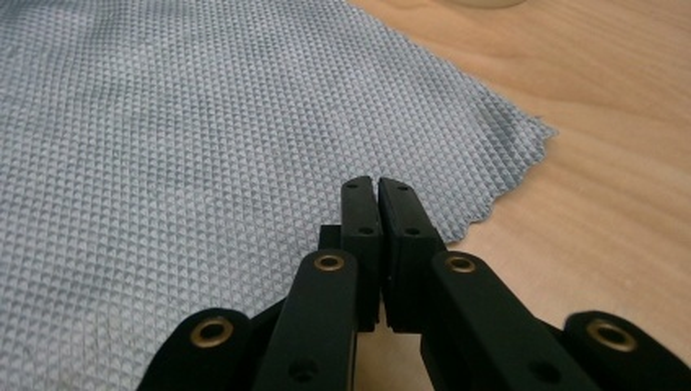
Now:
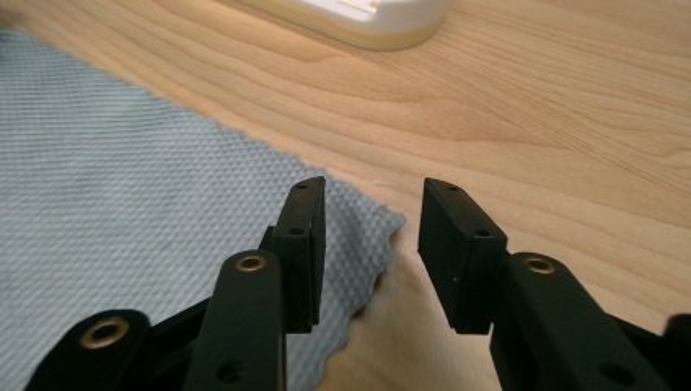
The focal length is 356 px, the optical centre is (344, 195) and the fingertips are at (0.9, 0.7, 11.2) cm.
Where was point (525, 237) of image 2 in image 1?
[618, 196]
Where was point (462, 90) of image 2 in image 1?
[556, 53]
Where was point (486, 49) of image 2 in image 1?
[582, 18]
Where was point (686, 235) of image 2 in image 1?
out of view
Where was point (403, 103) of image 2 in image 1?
[496, 58]
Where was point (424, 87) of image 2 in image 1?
[518, 46]
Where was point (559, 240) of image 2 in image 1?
[651, 203]
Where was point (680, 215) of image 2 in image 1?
out of view
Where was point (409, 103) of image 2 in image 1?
[503, 59]
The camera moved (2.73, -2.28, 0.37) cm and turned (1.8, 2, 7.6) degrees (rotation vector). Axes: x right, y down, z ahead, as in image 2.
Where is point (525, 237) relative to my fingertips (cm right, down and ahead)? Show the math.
In image 1: (618, 196)
Lens distortion: small
Corrected for the turn = (618, 196) rotated by (-1.8, -2, -7.6) degrees = (597, 172)
Disparity in x = 597 - 525 = 72 px
Pixels from centre = 597 - 344 = 253 px
Depth = (focal length * move right - pixels from centre * move ahead) / disparity = (356 * 2.73 - 253 * 0.37) / 72 = (971.88 - 93.61) / 72 = 878.27 / 72 = 12.2 cm
Right of the camera = (x - centre x) * depth / focal length = (525 - 344) * 12.2 / 356 = 6.2 cm
Down from the camera = (y - centre y) * depth / focal length = (237 - 195) * 12.2 / 356 = 1.4 cm
From the fingertips = (right, down, depth) - fingertips = (6.2, 1.4, 12.2) - (0.9, 0.7, 11.2) = (5.3, 0.7, 1.0) cm
Would closing now pinch that exact spot? no
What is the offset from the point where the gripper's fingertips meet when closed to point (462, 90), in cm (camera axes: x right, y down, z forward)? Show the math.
In image 1: (556, 53)
Lens distortion: small
Corrected for the turn = (556, 53) rotated by (-1.8, -2, -7.6) degrees = (518, 43)
Disparity in x = 518 - 462 = 56 px
Pixels from centre = 518 - 344 = 174 px
Depth = (focal length * move right - pixels from centre * move ahead) / disparity = (356 * 2.73 - 174 * 0.37) / 56 = (971.88 - 64.38) / 56 = 907.5 / 56 = 16.2 cm
Right of the camera = (x - centre x) * depth / focal length = (462 - 344) * 16.2 / 356 = 5.4 cm
Down from the camera = (y - centre y) * depth / focal length = (90 - 195) * 16.2 / 356 = -4.8 cm
From the fingertips = (right, down, depth) - fingertips = (5.4, -4.8, 16.2) - (0.9, 0.7, 11.2) = (4.5, -5.5, 5.0) cm
Would closing now pinch that exact spot? no
